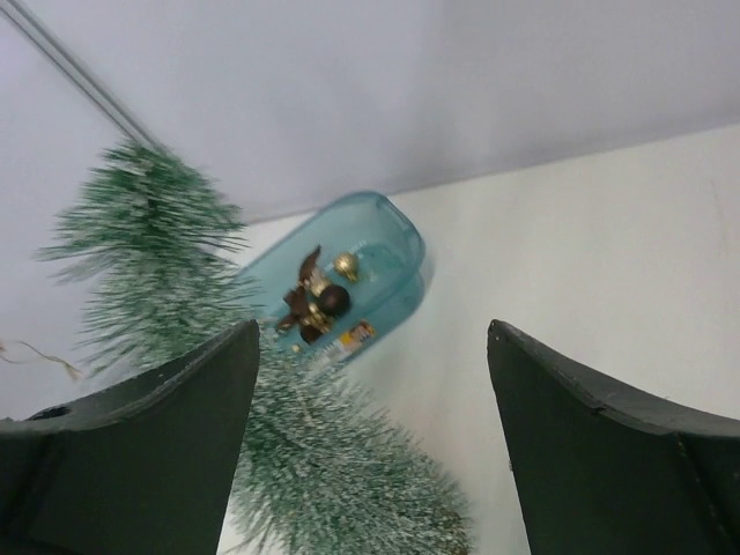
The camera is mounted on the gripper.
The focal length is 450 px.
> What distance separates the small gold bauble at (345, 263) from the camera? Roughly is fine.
approx. 69 centimeters
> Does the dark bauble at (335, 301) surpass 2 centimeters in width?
yes
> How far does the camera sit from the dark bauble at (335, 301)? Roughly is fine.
approx. 64 centimeters
